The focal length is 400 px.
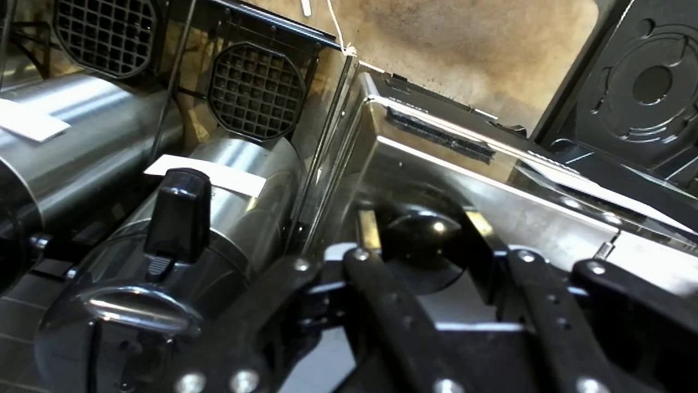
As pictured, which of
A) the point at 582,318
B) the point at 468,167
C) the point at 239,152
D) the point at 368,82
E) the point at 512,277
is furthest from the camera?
the point at 239,152

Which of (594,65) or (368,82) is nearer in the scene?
(368,82)

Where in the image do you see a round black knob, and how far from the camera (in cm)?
(423,240), 15.6 cm

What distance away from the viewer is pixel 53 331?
0.798ft

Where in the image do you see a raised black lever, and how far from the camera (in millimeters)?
(178, 215), 258 millimeters

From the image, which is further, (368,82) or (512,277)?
(368,82)

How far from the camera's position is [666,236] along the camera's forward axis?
19.4 centimetres

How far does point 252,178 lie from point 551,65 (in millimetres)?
431

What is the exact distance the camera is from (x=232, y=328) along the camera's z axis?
0.092 metres

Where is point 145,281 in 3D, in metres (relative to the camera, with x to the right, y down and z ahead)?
(-0.127, 0.052, 0.249)

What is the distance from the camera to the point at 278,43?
44.2 cm

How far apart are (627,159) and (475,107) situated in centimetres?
24.6

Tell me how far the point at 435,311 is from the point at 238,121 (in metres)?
0.375

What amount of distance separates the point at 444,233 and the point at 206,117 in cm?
49.7

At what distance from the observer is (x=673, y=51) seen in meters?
0.536

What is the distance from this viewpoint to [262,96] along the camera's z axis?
45.9cm

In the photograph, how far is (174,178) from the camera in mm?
260

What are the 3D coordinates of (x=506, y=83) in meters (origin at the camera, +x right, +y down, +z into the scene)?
(0.219, -0.157, 0.555)

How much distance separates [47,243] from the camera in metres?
0.301
